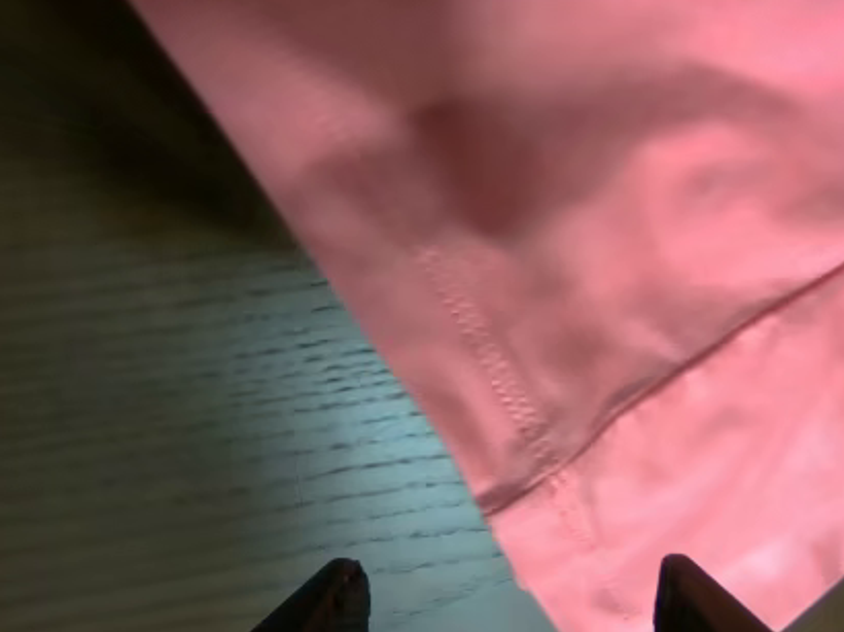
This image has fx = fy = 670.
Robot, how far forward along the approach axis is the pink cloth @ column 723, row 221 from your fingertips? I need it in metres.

0.07

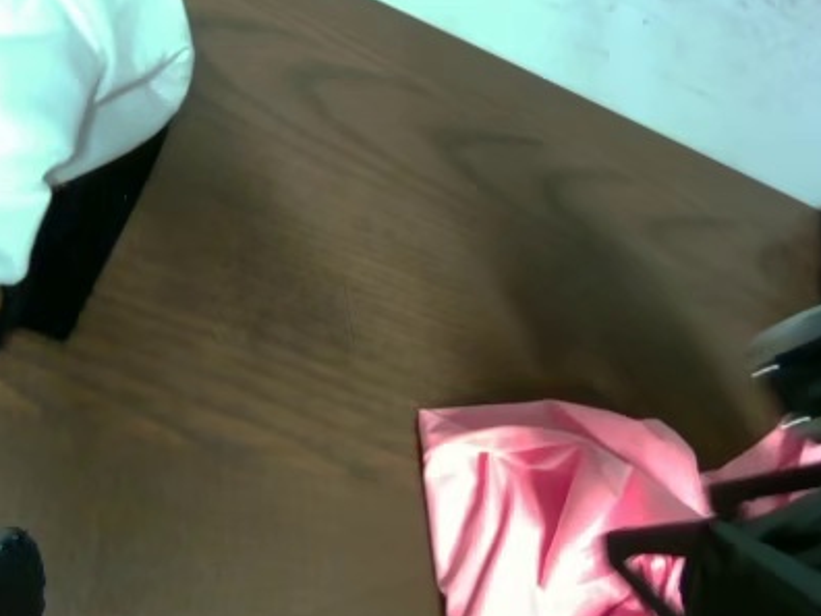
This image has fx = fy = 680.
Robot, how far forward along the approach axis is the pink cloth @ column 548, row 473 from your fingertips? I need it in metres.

0.23

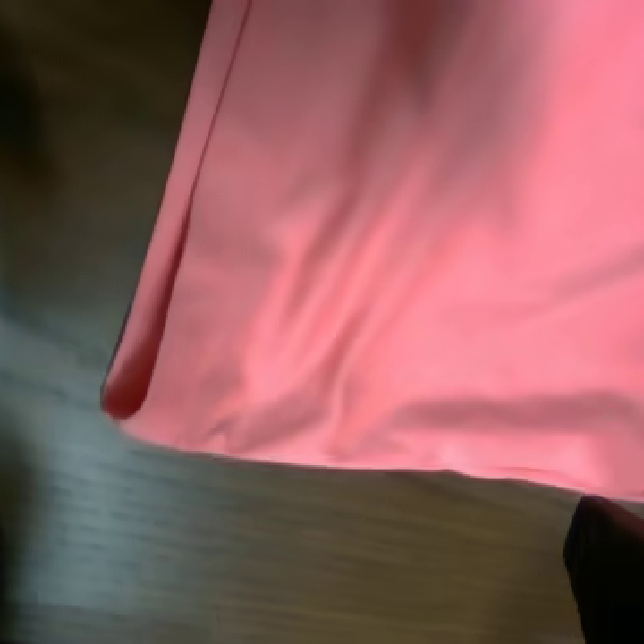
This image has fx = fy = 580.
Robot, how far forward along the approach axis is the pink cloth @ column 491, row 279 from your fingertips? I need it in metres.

0.11

